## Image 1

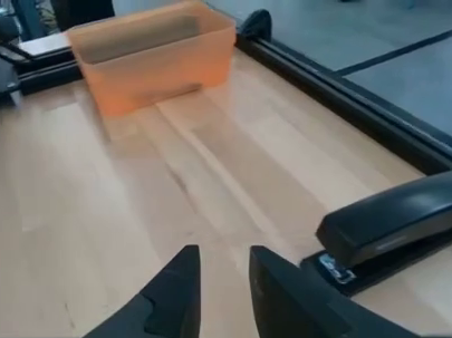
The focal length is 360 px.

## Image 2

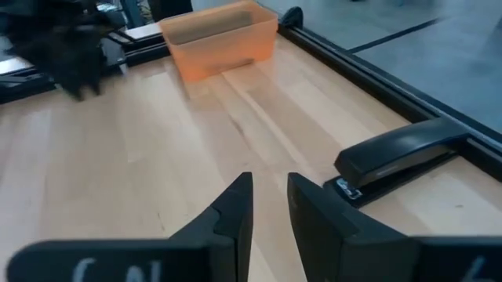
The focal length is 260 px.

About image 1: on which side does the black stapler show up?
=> Right
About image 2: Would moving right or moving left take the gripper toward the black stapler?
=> Right
